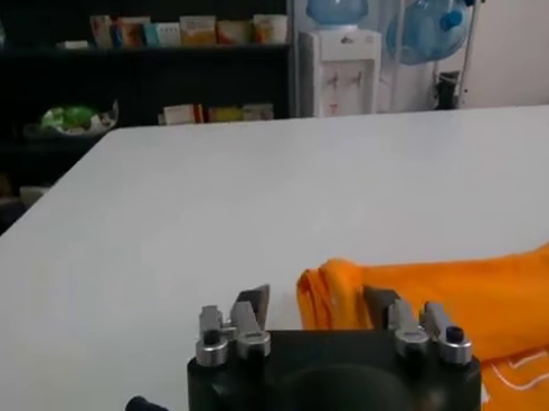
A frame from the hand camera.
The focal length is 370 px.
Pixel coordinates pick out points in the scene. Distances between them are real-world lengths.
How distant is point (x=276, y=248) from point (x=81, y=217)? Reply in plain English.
About 215 mm.
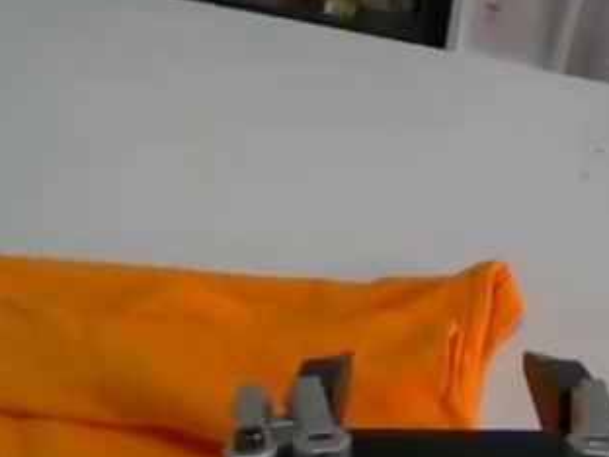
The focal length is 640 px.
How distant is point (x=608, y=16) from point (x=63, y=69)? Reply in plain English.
About 1559 mm.
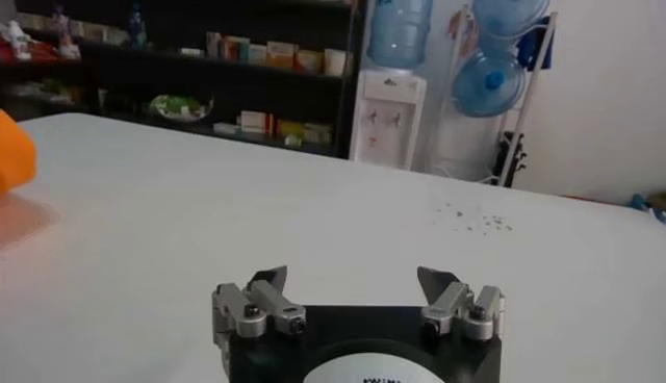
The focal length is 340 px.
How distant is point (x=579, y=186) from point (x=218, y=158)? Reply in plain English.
About 1959 mm.
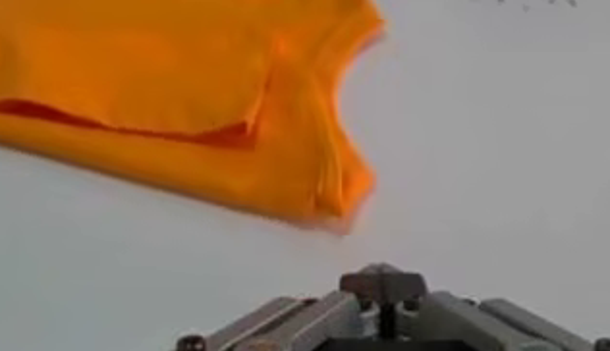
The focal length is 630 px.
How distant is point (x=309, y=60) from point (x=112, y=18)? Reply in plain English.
About 117 mm.
